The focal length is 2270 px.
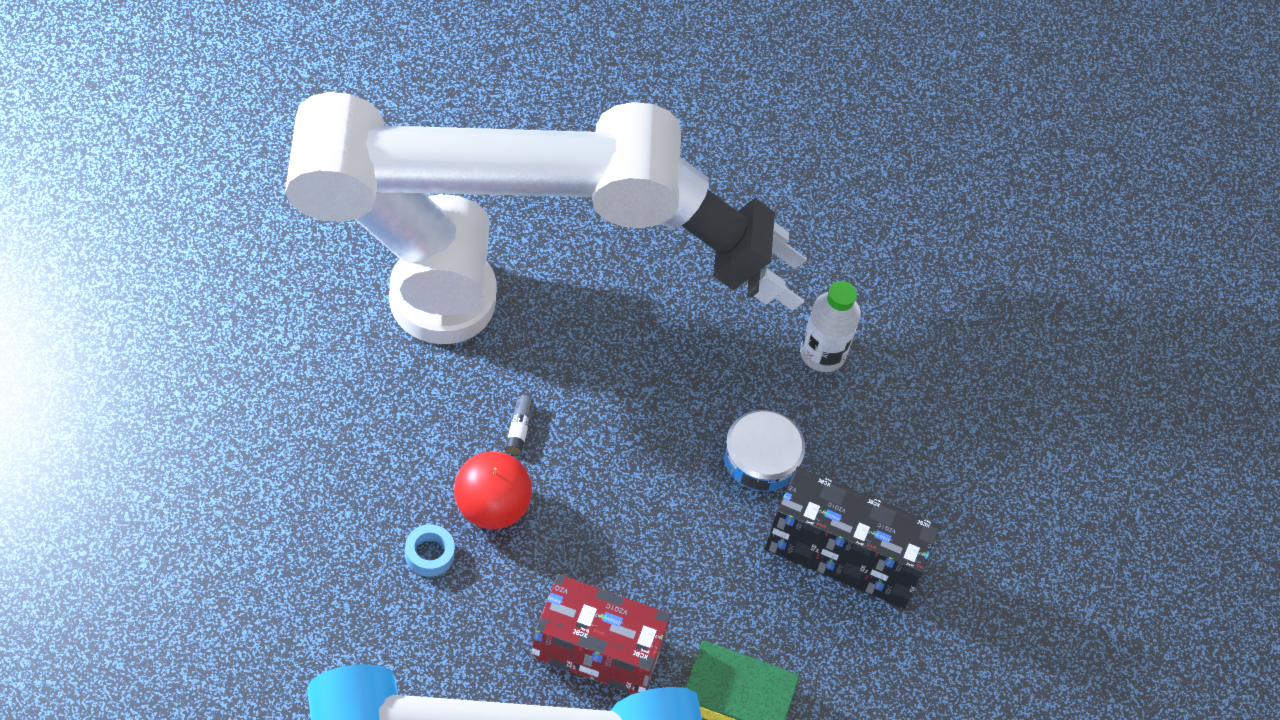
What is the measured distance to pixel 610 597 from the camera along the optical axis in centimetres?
227.6

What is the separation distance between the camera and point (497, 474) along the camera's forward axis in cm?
232.7

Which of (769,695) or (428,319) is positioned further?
(428,319)

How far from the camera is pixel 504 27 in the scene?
107.28 inches

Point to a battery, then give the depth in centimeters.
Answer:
(519, 425), 242.4 centimeters

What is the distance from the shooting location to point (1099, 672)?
2.36m

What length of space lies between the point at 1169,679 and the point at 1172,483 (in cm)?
23.5

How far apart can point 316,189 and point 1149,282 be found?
987 millimetres

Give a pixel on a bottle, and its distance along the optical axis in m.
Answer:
(831, 328), 2.445 m

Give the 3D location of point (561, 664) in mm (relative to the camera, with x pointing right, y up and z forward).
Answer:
(-79, -308, 2295)

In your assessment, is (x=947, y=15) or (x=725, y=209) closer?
(x=725, y=209)

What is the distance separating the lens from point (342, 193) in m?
2.26

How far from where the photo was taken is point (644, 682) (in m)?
2.27

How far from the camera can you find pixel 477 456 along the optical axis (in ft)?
7.71

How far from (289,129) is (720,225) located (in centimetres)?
55.3

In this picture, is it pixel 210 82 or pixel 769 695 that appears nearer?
pixel 769 695

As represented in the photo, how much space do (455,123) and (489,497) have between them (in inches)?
20.90

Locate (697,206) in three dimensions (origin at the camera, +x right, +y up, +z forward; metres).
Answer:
(0.060, 0.160, 2.363)

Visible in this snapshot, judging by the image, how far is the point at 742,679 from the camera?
2285 millimetres
